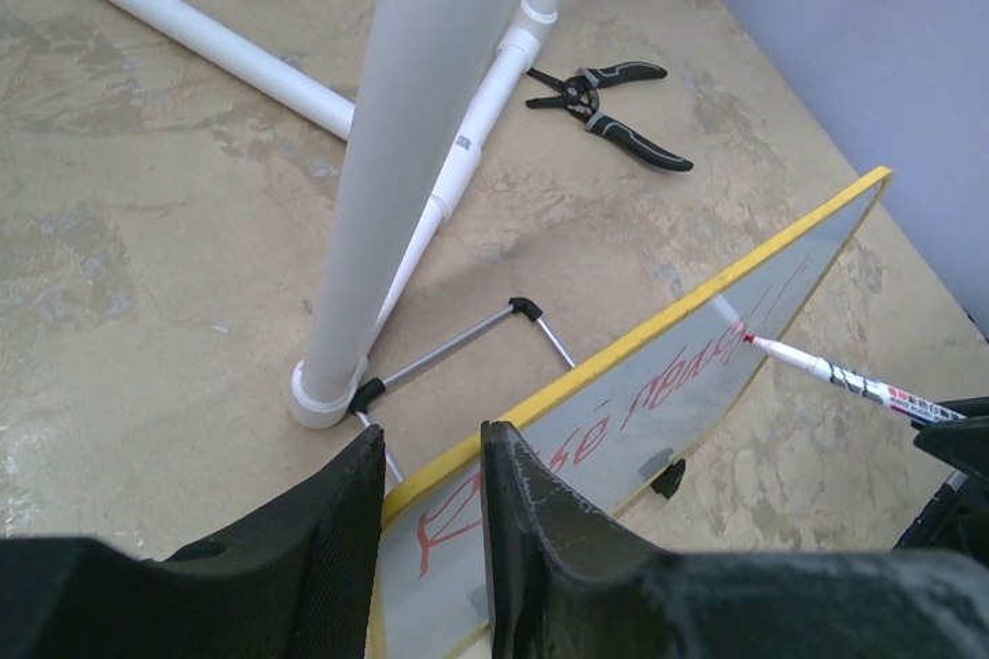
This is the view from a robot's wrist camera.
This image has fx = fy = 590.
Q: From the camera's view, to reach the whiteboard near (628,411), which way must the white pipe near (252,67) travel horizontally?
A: Right.
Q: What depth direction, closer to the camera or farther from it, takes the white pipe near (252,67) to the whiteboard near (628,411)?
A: Closer.
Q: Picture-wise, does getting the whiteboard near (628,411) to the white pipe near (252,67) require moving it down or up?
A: Up.
